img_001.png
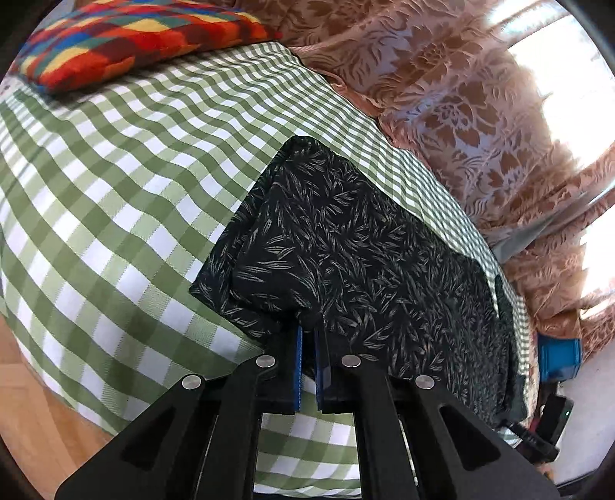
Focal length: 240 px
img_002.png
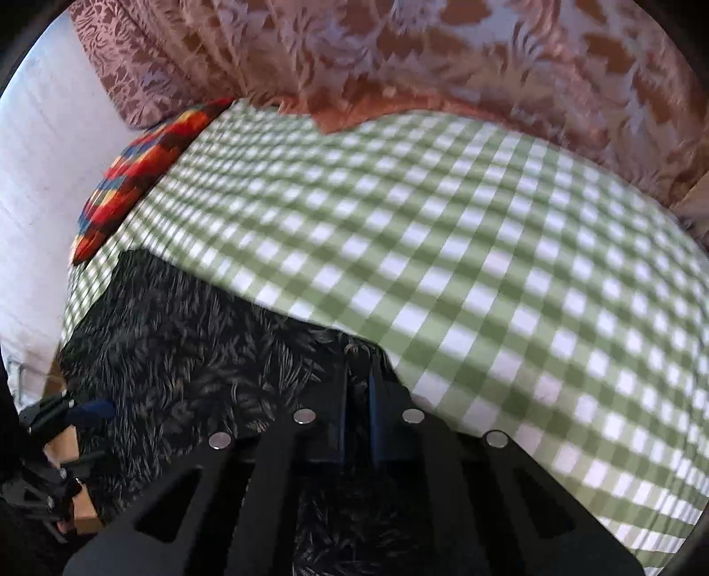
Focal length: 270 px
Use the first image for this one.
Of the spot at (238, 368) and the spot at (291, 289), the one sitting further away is the spot at (291, 289).
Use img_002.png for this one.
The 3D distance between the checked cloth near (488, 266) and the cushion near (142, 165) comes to 54.0 cm.
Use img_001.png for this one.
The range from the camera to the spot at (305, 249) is 13.5 cm.
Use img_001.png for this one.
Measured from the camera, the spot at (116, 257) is 8.9 cm away.
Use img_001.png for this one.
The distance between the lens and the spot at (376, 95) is 39.4 cm.
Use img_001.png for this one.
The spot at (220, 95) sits 19.7 cm from the camera.
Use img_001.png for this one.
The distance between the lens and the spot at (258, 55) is 28.5 cm.
